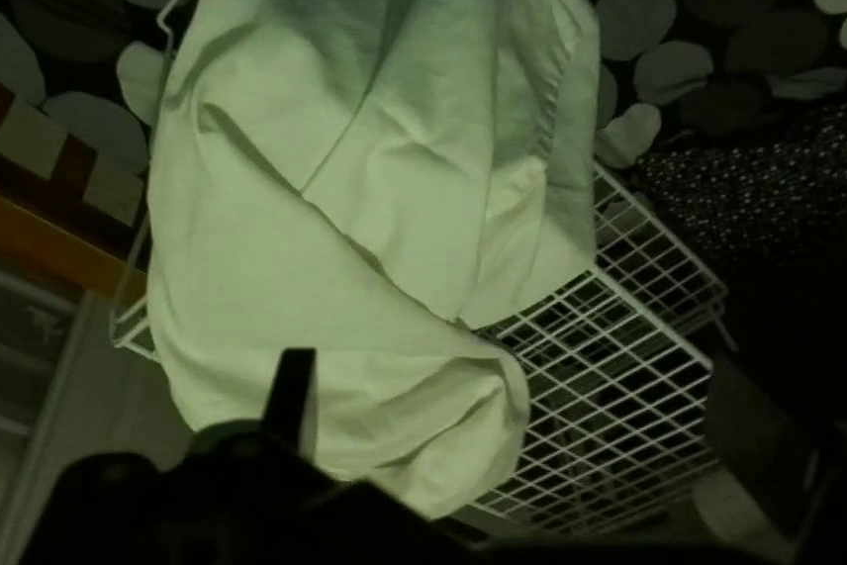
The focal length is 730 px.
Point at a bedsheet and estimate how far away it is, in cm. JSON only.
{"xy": [348, 201], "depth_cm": 36.1}
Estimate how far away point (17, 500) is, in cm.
143.4
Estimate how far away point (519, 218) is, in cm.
39.2
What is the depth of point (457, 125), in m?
0.363
